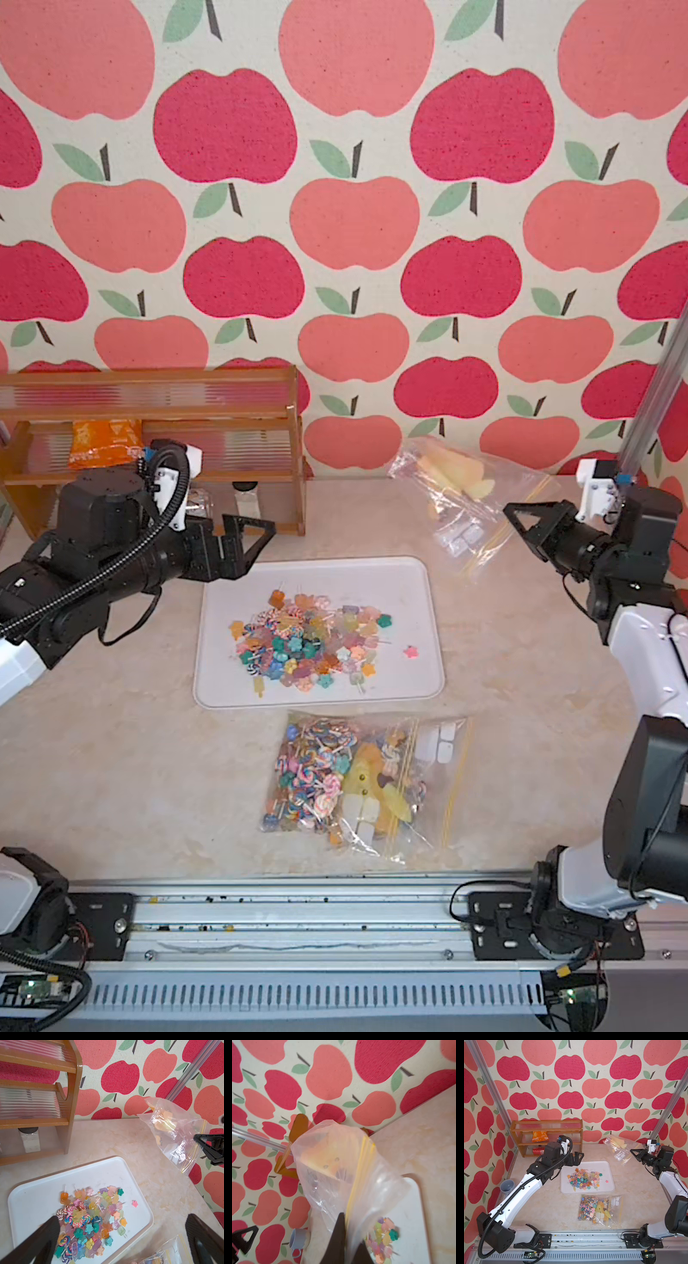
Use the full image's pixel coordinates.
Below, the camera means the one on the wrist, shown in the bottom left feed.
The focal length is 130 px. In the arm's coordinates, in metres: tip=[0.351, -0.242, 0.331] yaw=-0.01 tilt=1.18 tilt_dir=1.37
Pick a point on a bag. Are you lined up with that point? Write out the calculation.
Bag: at (167, 1127)
Spot straight below the gripper: (71, 1245)
Gap right in the image ~ 0.177 m
Gap up in the image ~ 0.249 m
Image right, in the arm's axes = (cos(yaw), sin(yaw)) = (cos(-0.01), sin(-0.01)) = (1.000, -0.010)
Image up, in the arm's axes = (-sin(yaw), cos(yaw)) = (0.010, 1.000)
Move = gap right * image right + gap up * image up = 0.177 * (1.000, -0.010) + 0.249 * (0.010, 1.000) = (0.179, 0.247) m
Target = tip + move = (0.351, -0.242) + (0.179, 0.247) = (0.530, 0.005) m
Distance to move = sqrt(0.179**2 + 0.247**2) = 0.305 m
Lined up (within 0.02 m)? 0.305 >= 0.02, so no
